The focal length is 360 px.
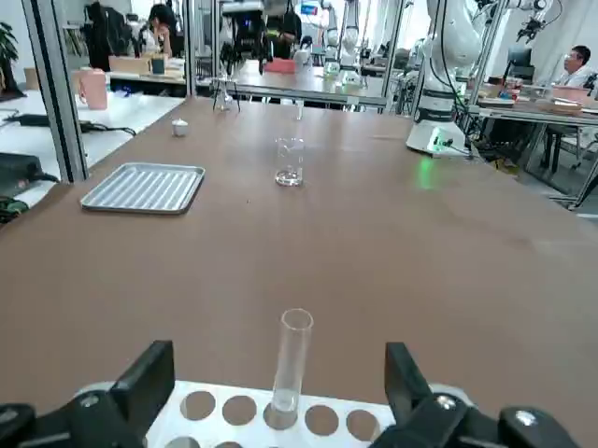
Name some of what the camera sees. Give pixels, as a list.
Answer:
- clear test tube [292,357]

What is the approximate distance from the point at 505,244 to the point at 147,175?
79.5cm

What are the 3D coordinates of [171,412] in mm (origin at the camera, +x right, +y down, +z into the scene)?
(-86, 123, 241)

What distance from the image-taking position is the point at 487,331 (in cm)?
48.4

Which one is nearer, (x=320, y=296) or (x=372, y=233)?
(x=320, y=296)

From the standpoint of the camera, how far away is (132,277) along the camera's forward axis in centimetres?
51.3

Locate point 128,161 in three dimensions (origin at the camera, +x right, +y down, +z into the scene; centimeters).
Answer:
(-44.1, -17.2, 92.4)

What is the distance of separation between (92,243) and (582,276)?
836 mm

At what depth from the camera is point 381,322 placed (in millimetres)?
481

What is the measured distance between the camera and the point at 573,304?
0.556 metres

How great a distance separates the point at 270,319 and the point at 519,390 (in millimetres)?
298

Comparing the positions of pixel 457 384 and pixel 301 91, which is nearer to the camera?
pixel 457 384

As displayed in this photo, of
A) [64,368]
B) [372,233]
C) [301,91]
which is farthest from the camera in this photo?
[301,91]

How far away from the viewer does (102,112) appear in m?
1.411

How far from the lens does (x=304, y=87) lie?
2.621 m

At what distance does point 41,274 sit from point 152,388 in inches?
19.29

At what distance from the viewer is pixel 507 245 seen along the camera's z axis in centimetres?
71.2

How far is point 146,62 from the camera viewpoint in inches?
98.08
